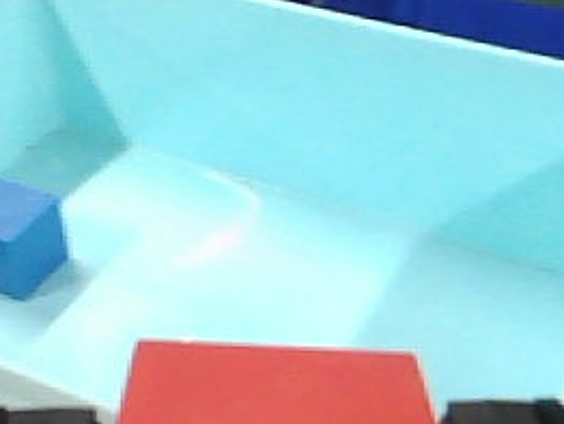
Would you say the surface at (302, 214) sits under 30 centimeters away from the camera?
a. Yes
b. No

b

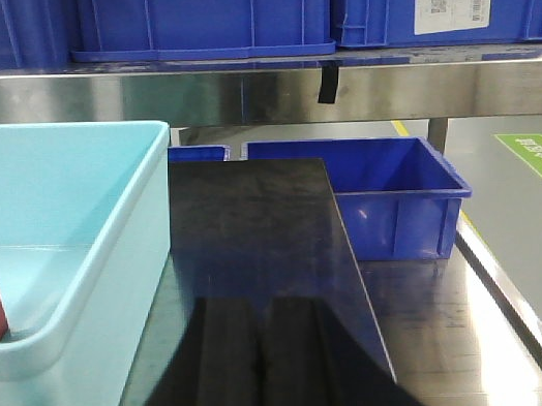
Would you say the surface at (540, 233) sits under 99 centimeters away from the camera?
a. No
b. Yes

a

